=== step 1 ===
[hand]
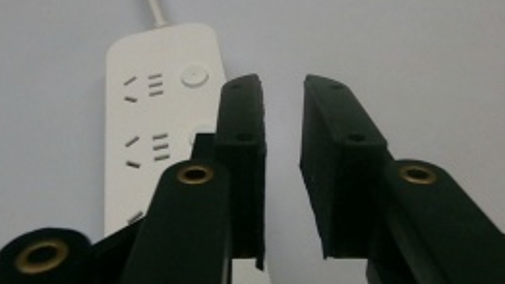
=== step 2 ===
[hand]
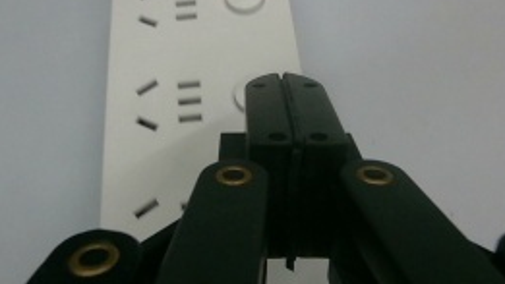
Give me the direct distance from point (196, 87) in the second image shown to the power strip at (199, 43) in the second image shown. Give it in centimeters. 1.9
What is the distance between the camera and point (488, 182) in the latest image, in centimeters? 16.0
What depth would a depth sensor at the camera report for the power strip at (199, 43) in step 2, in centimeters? 15.4
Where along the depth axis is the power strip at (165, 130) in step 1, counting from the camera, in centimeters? 22.0
